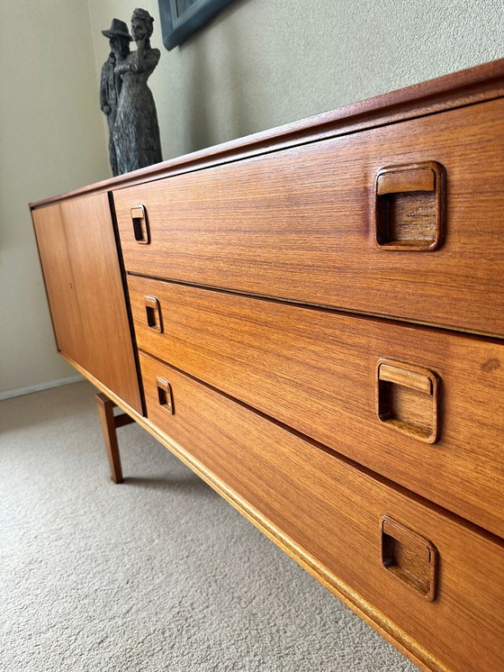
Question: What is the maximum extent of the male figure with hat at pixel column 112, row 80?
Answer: 0.4m

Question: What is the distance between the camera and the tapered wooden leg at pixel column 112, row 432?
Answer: 1.8m

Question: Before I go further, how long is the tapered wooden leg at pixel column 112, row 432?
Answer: 0.2m

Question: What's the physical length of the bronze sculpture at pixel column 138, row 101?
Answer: 0.4m

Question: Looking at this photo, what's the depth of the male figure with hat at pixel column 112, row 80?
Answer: 1.8m

